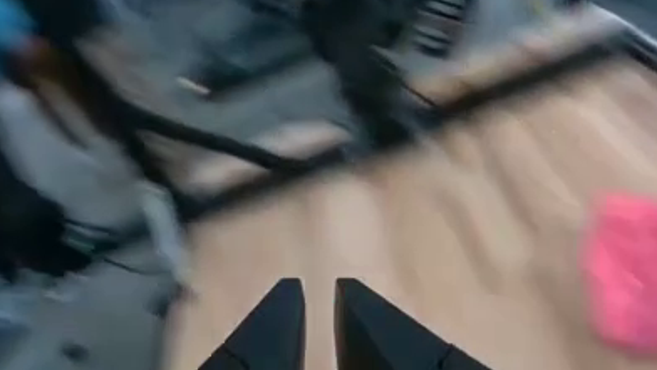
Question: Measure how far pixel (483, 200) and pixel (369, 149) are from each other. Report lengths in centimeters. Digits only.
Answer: 22.2

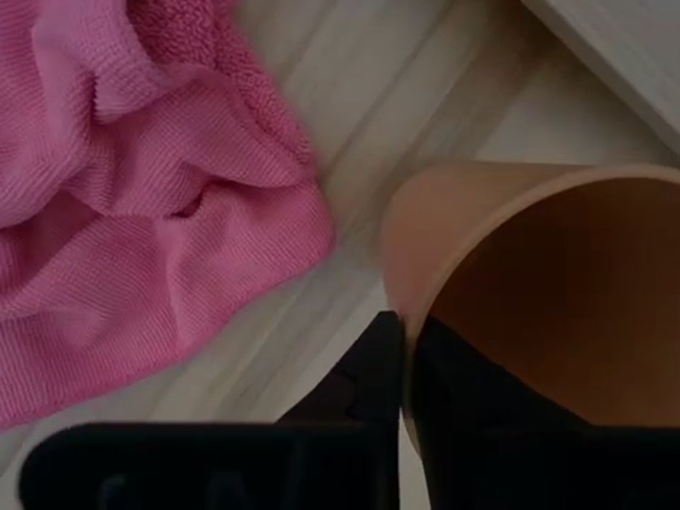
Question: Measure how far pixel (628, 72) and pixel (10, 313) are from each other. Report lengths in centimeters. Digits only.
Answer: 25.5

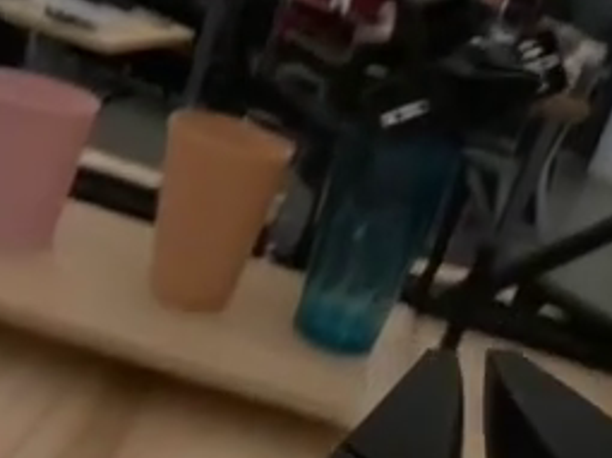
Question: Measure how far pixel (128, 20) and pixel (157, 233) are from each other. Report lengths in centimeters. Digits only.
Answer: 186.6

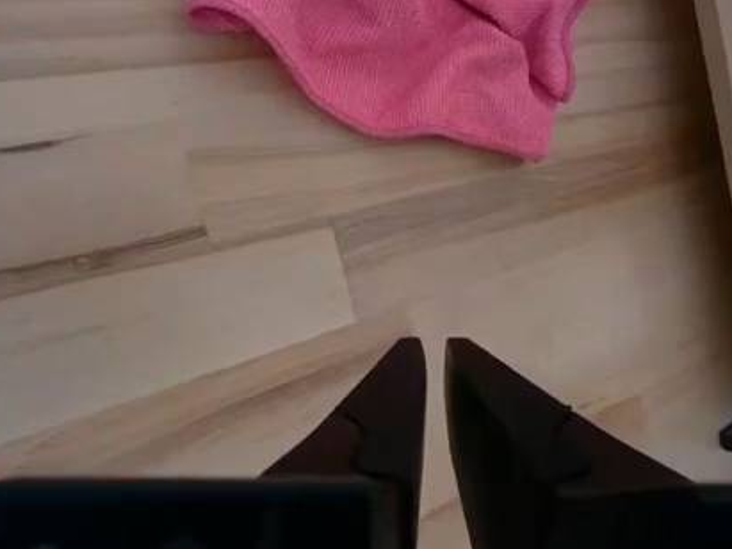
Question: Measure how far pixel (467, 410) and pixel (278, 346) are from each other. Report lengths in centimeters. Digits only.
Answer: 15.2

